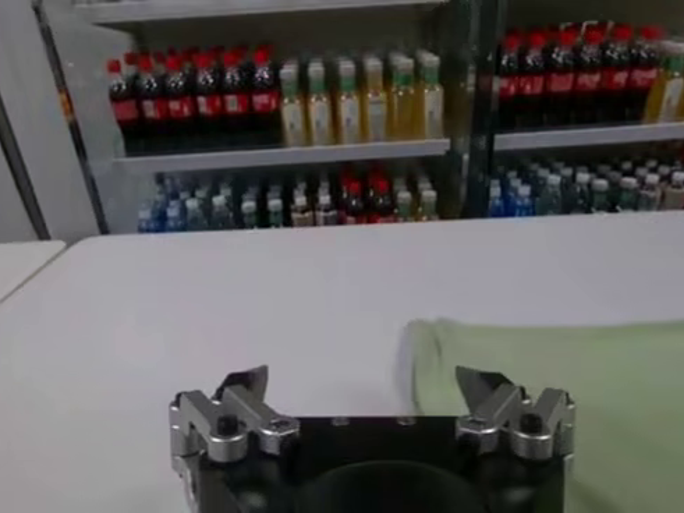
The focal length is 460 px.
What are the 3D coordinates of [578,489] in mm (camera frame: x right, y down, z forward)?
(126, 124, 240)

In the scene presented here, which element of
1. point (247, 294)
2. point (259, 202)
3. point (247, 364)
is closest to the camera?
point (247, 364)

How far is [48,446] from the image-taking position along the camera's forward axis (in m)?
0.282

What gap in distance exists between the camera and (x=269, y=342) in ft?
1.199

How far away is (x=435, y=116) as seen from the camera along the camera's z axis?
1190 millimetres

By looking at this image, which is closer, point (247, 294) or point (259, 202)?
point (247, 294)

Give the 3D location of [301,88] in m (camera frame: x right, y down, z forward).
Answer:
(-0.105, -0.433, 1.184)

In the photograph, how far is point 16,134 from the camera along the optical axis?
1.754 m

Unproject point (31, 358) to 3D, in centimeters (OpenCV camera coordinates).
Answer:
(-24.8, 8.1, 35.9)

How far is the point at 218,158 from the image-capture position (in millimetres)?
1182

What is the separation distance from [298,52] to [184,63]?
368 mm

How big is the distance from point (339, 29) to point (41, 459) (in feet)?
4.448

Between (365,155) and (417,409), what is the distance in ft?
3.200

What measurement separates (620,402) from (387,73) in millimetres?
1075

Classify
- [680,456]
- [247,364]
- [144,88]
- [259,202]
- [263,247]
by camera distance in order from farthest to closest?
1. [259,202]
2. [144,88]
3. [263,247]
4. [247,364]
5. [680,456]

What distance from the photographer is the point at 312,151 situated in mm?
1179

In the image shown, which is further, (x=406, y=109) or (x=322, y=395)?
(x=406, y=109)

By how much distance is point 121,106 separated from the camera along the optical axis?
1.150 metres

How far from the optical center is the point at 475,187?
45.87 inches

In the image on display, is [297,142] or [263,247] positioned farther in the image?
[297,142]

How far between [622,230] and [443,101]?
2.595 ft

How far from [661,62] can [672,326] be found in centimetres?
113.6

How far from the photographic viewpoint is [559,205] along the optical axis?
1.294 meters
